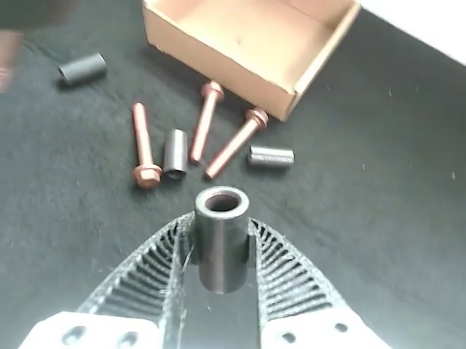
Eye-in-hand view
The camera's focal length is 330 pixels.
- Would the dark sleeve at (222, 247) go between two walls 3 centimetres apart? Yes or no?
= Yes.
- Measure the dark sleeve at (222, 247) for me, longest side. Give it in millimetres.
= 42
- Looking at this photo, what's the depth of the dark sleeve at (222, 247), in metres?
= 0.116
